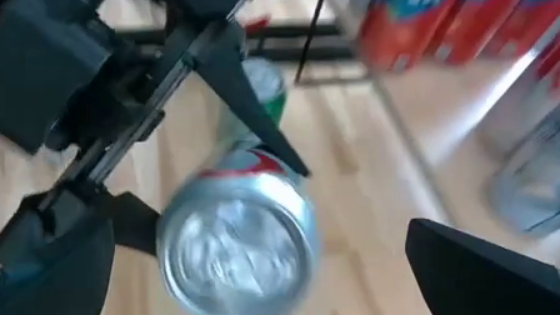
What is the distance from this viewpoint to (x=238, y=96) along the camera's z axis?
18.7 cm

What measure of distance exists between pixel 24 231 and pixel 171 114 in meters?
0.347

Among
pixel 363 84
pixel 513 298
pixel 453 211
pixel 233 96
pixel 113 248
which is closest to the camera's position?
pixel 513 298

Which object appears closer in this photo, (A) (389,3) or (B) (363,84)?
(A) (389,3)

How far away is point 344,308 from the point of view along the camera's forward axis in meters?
0.402

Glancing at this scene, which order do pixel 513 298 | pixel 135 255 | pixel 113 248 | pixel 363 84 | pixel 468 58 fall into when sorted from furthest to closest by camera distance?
pixel 363 84 → pixel 468 58 → pixel 135 255 → pixel 113 248 → pixel 513 298

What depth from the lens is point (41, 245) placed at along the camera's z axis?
17.6 cm

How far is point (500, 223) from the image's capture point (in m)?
0.316

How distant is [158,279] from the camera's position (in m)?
0.378

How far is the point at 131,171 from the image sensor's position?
1.457 ft

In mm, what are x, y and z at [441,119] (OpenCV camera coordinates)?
(140, -33, 376)

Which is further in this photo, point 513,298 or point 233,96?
point 233,96

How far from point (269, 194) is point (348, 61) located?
511 millimetres

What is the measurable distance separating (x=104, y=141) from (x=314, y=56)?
472 millimetres

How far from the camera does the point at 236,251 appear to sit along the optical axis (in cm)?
15.9

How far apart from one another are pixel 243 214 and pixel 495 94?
0.346 metres

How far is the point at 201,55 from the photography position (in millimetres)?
181

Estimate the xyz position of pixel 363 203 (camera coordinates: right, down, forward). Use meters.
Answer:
(0.094, 0.053, 0.483)

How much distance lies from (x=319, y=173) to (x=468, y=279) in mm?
409

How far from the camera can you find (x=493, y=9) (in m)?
0.372

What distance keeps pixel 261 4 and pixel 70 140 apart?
56.4 centimetres

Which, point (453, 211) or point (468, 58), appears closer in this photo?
point (453, 211)

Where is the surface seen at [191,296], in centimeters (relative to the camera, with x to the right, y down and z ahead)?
(-3.6, 5.6, 15.9)
